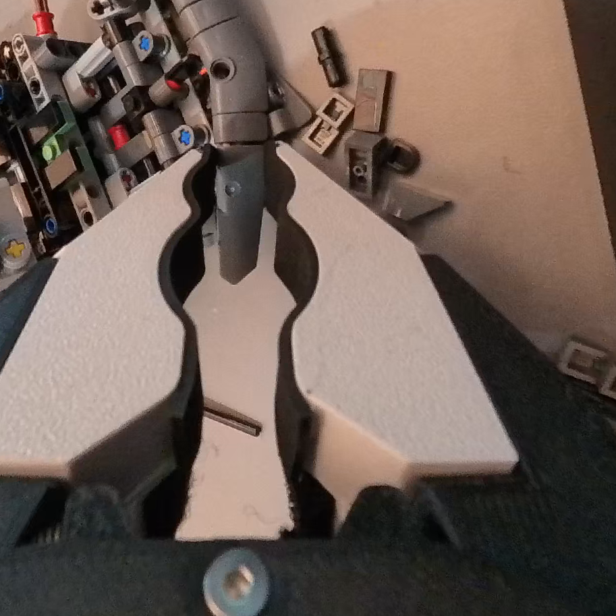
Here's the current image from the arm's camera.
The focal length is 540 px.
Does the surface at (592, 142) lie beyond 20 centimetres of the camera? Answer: no
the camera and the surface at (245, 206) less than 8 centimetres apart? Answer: no
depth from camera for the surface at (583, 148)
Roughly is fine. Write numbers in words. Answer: twelve centimetres
